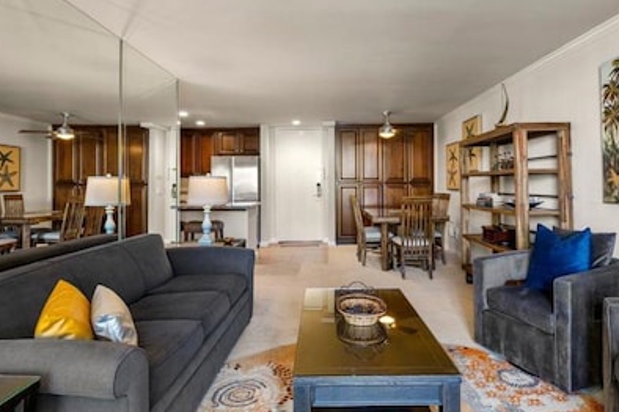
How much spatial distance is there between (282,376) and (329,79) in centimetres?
301

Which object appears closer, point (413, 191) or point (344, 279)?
point (344, 279)

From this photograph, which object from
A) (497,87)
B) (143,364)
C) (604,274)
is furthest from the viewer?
(497,87)

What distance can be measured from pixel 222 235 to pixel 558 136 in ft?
15.6

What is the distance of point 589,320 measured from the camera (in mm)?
2142

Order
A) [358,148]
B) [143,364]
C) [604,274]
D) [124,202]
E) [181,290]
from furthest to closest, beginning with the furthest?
[358,148] → [124,202] → [181,290] → [604,274] → [143,364]

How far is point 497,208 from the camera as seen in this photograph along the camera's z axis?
3806 millimetres

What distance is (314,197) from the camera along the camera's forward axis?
25.4 feet

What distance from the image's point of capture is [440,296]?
4.09m

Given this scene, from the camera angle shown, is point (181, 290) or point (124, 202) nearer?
point (181, 290)

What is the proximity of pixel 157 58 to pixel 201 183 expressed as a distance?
4.07 ft

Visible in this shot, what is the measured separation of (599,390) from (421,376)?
145 centimetres

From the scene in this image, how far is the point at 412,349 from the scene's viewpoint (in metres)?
1.76

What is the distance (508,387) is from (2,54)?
3655 mm

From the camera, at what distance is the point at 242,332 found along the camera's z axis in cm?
317

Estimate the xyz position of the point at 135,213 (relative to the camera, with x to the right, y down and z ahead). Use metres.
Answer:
(-2.32, 0.05, 5.39)

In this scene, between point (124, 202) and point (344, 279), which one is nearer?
point (124, 202)

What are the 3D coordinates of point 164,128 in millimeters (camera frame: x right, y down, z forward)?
(-1767, -992, 4770)

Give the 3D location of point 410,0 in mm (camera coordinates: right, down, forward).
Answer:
(652, -1314, 2297)

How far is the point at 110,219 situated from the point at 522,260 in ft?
11.3

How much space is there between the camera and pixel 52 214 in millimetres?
3392

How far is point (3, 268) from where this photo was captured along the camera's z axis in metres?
2.20

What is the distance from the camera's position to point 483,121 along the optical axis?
492 centimetres
